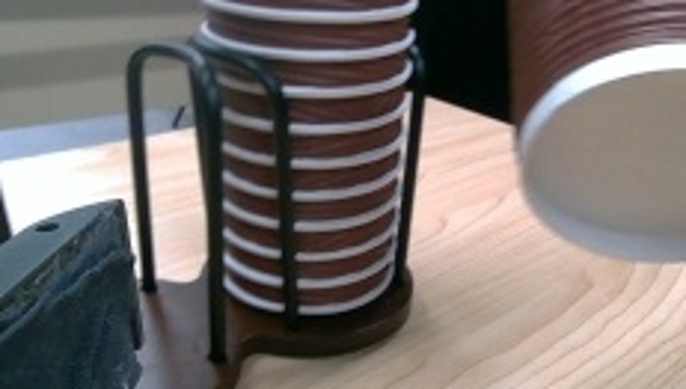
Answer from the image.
Looking at the spot at pixel (147, 209) and the spot at pixel (354, 25), the one further back is the spot at pixel (147, 209).
Between the spot at pixel (402, 325) and the spot at pixel (247, 144), the object deeper in the scene is the spot at pixel (402, 325).
Measured from the camera, the spot at pixel (375, 144) is 0.266 meters away.
